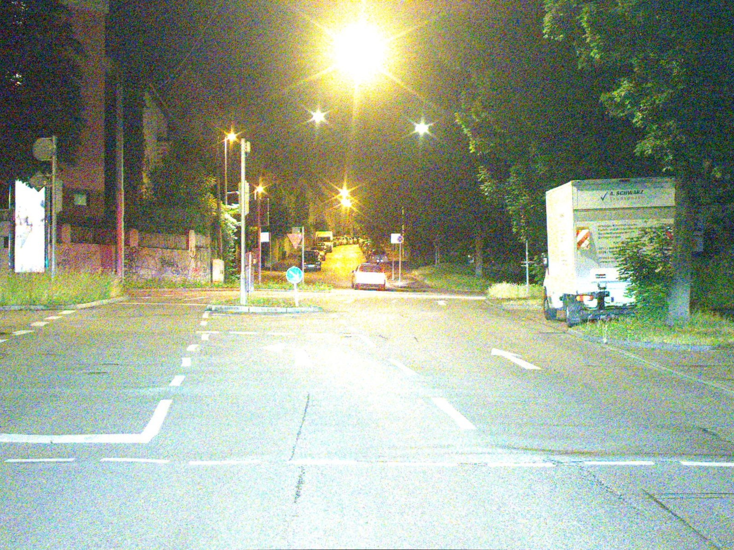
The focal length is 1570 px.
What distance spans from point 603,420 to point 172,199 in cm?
6306

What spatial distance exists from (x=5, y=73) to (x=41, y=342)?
84.1ft

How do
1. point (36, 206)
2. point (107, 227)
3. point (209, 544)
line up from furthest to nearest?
1. point (107, 227)
2. point (36, 206)
3. point (209, 544)

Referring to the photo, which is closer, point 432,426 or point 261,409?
point 432,426

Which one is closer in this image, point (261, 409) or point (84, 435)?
point (84, 435)

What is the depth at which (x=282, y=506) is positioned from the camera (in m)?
9.55

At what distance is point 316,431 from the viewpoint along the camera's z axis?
13.6 meters

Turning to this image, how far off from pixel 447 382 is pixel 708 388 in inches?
122

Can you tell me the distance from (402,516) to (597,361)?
14503 millimetres

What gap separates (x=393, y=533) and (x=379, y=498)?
4.48 feet

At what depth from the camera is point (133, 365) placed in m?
20.7

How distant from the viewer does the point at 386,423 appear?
14.4 m

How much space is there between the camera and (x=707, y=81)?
85.2ft

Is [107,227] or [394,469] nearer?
[394,469]

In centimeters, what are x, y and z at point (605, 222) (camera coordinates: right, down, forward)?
(478, -105, 3152)

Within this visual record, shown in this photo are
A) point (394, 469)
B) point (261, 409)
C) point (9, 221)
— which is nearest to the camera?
point (394, 469)

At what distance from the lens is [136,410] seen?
15123 mm

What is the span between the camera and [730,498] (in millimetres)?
10161

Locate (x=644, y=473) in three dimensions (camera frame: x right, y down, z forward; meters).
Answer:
(1.97, 1.40, 11.16)

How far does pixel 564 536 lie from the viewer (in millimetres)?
8732

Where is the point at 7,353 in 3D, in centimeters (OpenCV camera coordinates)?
(-517, 112, 2264)

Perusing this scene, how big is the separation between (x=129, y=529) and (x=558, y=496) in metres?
2.88

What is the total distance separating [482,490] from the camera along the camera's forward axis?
1027cm
